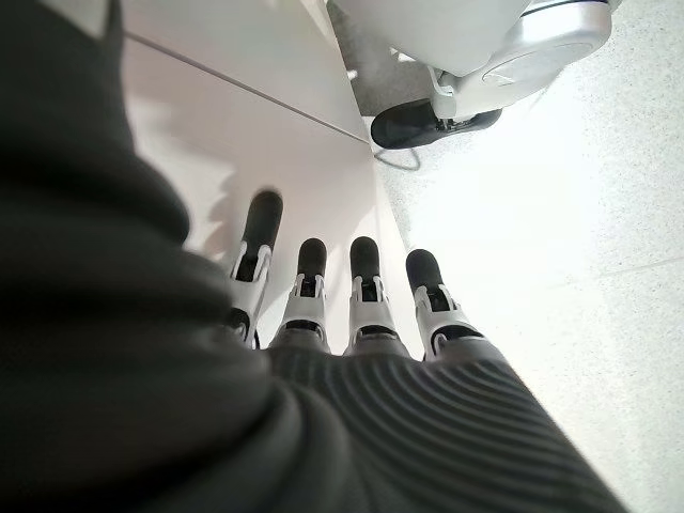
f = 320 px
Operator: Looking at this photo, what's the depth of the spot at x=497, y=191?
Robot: Approximately 48.0 cm.
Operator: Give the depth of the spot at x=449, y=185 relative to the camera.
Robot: Approximately 50.1 cm.
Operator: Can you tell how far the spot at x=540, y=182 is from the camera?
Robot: Approximately 45.8 cm.
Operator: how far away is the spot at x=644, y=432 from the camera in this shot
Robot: Approximately 46.8 cm.
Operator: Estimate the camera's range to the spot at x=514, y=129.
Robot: Approximately 45.4 cm.
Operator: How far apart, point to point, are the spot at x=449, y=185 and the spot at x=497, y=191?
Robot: Approximately 6.9 cm.
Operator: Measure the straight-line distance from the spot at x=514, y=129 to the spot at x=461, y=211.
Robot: Approximately 13.2 cm.
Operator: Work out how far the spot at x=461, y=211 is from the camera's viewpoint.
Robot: Approximately 50.4 cm.
